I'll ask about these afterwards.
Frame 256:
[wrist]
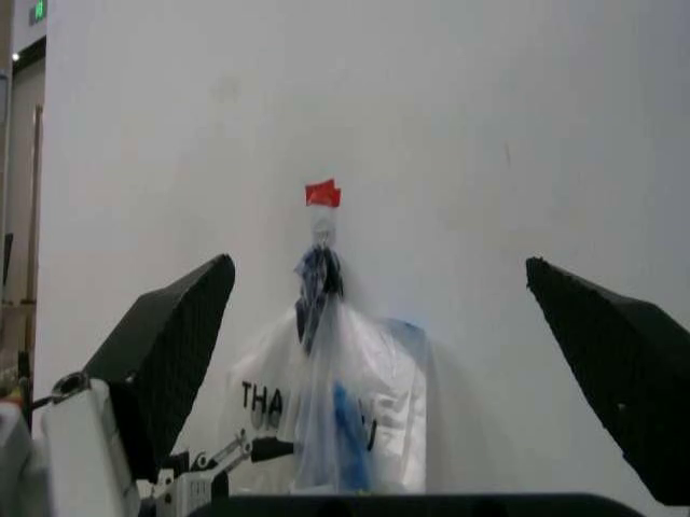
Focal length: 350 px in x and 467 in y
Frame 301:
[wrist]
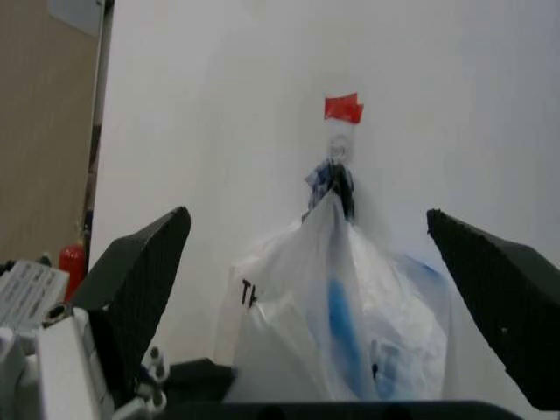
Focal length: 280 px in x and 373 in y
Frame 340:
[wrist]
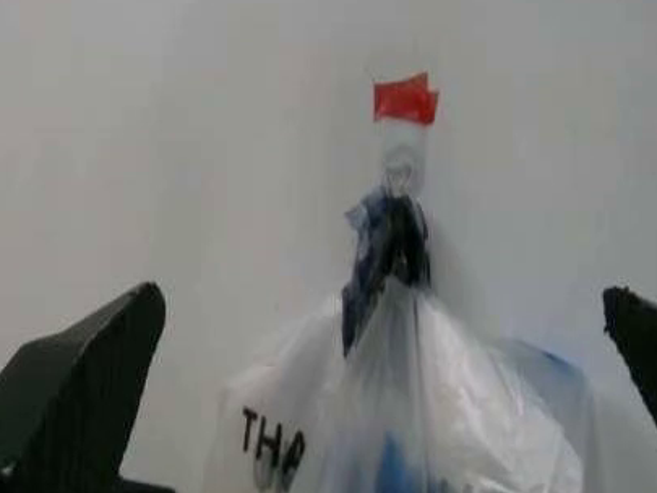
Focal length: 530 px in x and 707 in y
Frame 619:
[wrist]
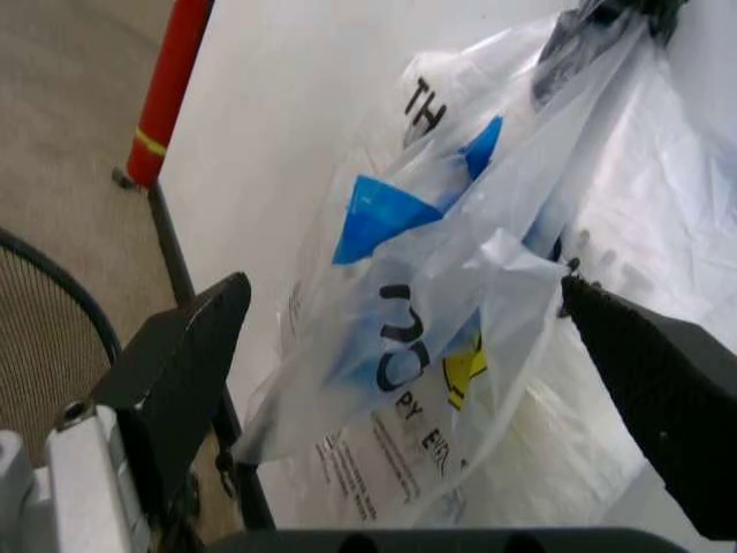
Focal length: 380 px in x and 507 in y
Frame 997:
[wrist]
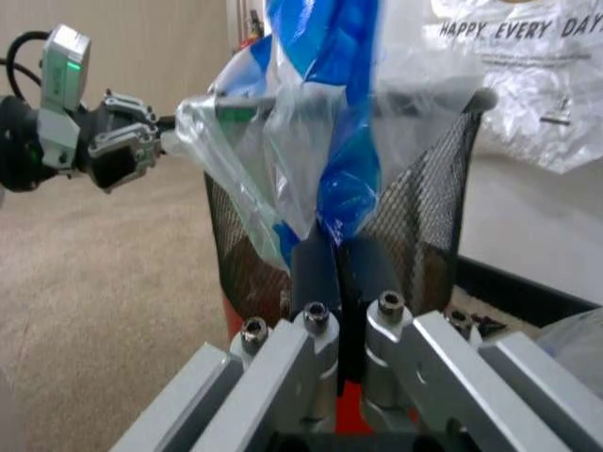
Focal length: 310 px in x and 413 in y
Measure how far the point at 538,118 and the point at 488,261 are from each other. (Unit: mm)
197 mm.

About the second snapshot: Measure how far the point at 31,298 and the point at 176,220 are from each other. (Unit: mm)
99 mm.

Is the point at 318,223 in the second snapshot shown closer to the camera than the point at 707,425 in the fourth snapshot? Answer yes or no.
No.

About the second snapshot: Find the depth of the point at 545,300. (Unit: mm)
72 mm.

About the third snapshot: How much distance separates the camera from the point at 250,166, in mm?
539 mm.

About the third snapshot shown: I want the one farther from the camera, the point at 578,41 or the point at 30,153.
The point at 30,153.

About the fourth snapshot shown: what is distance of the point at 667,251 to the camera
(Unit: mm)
207 mm.

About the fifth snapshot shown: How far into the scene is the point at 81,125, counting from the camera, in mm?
287 mm.

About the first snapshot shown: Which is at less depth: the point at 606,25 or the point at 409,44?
The point at 606,25.

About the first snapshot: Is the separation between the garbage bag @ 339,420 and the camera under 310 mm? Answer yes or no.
No.

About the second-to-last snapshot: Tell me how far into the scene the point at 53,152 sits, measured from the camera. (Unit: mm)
807 mm.

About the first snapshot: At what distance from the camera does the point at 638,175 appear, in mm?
381 mm.

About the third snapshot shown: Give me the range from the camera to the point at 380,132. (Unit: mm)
462 mm.

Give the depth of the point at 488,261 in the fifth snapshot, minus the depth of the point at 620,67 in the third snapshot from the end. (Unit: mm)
135 mm.

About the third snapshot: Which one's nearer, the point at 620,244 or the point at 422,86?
The point at 620,244.

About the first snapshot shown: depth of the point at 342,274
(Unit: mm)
512 mm.

